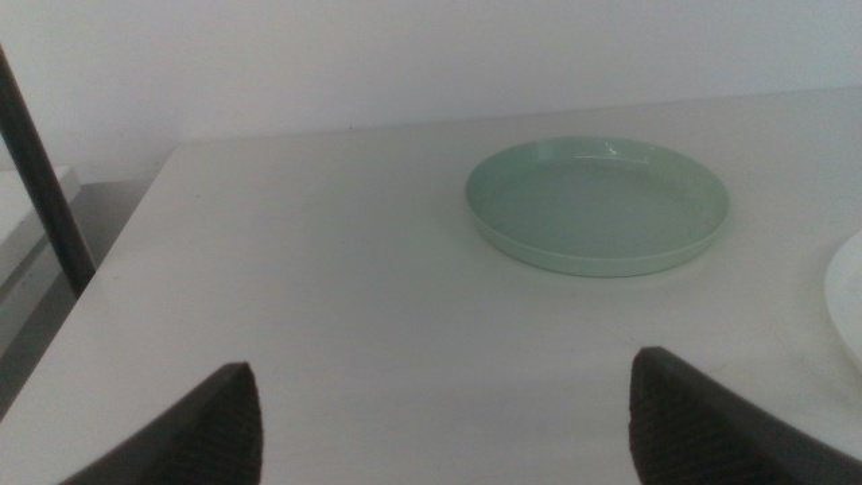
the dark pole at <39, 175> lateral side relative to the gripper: left
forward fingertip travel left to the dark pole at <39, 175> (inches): 11
